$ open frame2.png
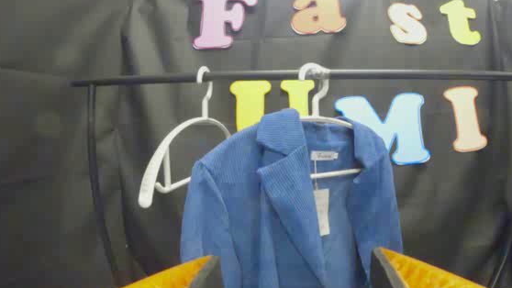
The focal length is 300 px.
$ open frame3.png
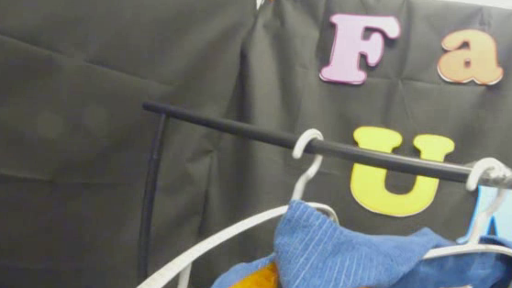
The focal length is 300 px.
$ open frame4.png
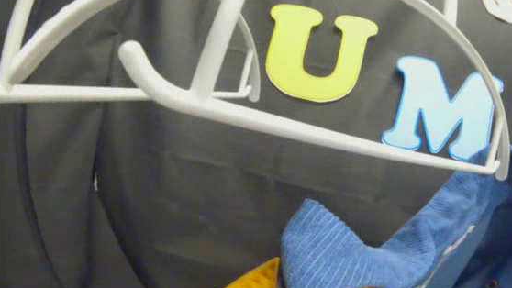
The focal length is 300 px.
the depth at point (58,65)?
roughly 72.2 cm

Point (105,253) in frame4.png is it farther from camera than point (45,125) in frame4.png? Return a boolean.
true

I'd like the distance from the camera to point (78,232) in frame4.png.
roughly 88.8 cm

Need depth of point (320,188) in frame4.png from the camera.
roughly 78.7 cm

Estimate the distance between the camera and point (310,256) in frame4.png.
roughly 11.2 cm

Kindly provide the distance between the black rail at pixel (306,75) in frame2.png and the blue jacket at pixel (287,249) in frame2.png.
roughly 30.4 cm

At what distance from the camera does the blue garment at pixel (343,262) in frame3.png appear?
roughly 11.3 cm

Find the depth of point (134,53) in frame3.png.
roughly 87.5 cm

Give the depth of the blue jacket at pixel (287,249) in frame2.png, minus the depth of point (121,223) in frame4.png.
-60.4 cm

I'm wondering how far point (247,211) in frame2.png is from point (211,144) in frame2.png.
roughly 80.2 cm

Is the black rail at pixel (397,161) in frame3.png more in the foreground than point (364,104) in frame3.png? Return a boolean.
true

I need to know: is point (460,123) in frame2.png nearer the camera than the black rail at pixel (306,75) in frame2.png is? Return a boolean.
false

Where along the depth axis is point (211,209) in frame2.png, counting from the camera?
roughly 36.2 cm

